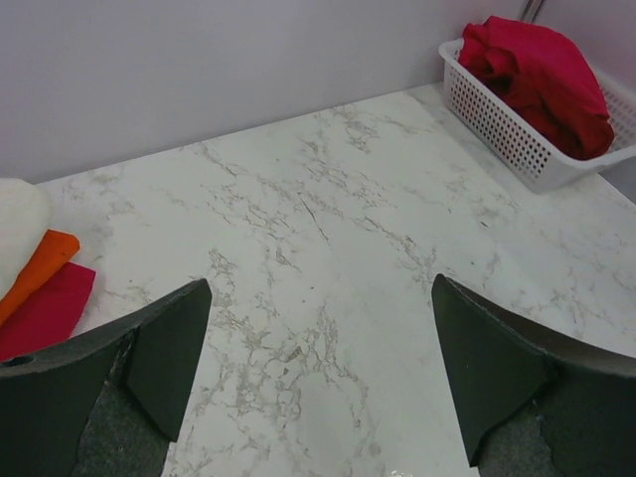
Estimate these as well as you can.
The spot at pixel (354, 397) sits 43.9 cm from the camera.
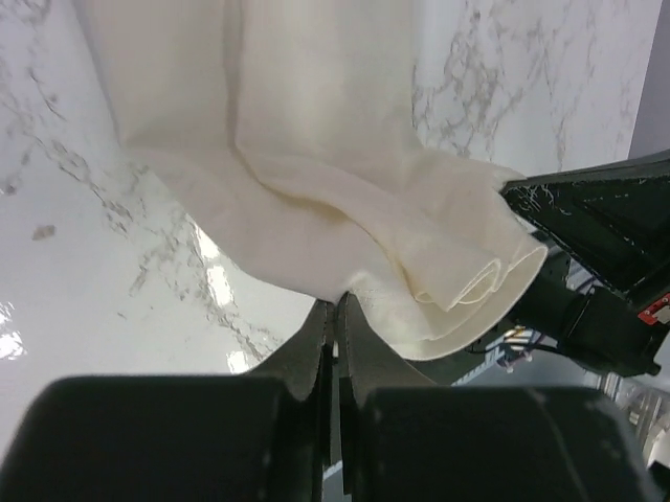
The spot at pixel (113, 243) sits 22.5 cm from the camera.
